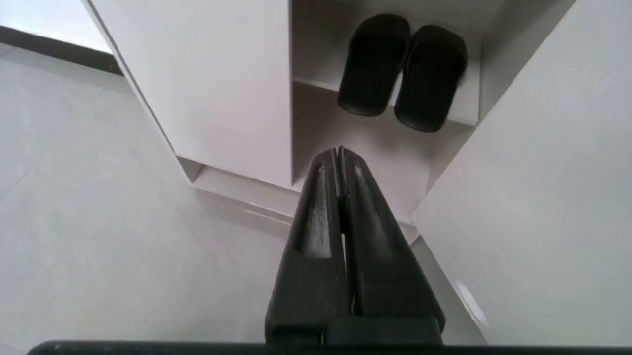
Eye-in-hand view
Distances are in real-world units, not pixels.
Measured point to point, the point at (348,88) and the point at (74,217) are 69.4 cm apart.
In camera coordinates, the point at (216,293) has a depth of 64.9 cm.
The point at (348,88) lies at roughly 43.8 cm from the camera.
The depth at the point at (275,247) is 68.6 cm.
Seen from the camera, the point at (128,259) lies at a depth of 67.8 cm.
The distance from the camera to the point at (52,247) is 69.5 cm.
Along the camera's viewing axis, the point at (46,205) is 74.9 cm out.
